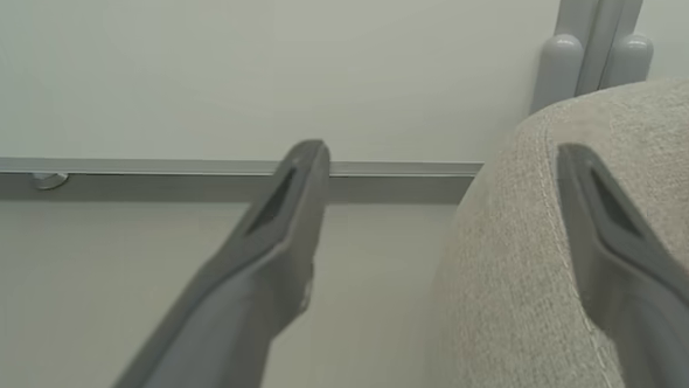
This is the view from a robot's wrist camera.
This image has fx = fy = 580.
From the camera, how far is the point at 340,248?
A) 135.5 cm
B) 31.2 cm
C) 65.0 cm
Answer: C) 65.0 cm
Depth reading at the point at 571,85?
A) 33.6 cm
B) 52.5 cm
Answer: B) 52.5 cm
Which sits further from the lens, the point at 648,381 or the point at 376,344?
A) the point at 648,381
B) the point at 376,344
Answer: B) the point at 376,344
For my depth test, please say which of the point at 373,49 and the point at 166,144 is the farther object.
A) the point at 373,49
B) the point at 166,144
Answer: B) the point at 166,144
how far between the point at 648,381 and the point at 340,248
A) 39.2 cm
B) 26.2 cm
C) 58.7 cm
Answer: C) 58.7 cm
